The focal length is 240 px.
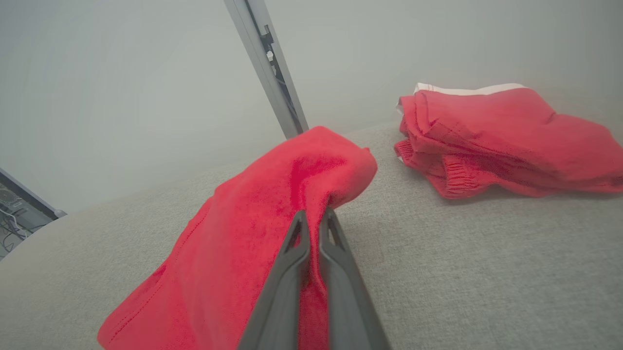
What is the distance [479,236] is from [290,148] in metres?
0.150

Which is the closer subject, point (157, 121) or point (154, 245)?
point (154, 245)

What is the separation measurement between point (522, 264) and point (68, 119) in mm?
967

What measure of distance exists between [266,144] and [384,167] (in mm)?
457

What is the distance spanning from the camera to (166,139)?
26.01 inches

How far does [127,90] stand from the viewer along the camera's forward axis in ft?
1.905

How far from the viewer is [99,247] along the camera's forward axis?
339 mm

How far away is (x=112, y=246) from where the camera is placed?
32.8cm

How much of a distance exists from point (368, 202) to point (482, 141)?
3.92 inches

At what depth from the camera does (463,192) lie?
179mm

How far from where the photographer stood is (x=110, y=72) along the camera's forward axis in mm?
553

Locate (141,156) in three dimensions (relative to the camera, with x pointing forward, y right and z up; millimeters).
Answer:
(699, -499, 112)

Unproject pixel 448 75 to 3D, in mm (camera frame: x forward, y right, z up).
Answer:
(522, 303, 265)

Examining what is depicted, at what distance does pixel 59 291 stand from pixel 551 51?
3.125 feet

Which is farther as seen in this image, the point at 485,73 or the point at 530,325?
the point at 485,73

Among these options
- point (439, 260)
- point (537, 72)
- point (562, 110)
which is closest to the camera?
point (439, 260)

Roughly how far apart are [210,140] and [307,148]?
62.2cm

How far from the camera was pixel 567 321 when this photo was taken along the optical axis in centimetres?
12.2

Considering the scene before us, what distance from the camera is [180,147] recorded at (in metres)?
0.674

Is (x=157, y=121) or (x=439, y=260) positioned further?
(x=157, y=121)

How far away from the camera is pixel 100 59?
21.07 inches

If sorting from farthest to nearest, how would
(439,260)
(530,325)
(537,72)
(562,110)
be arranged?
(537,72) > (562,110) > (439,260) > (530,325)

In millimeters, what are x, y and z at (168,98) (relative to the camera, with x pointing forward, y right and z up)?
(592, -355, 239)
